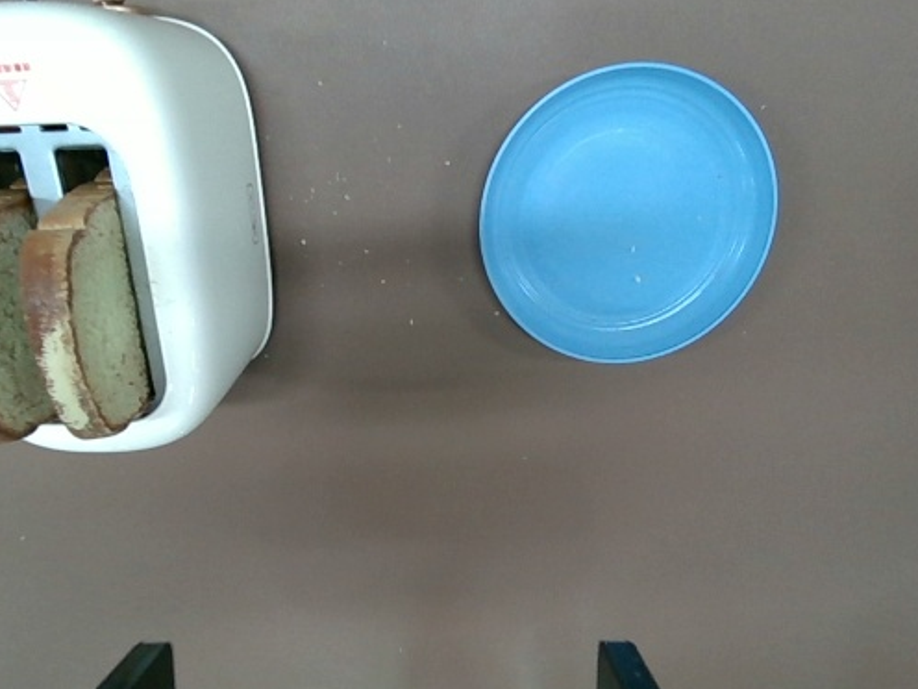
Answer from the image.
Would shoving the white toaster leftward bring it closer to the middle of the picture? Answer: no
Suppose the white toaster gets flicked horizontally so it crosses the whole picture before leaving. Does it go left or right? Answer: right
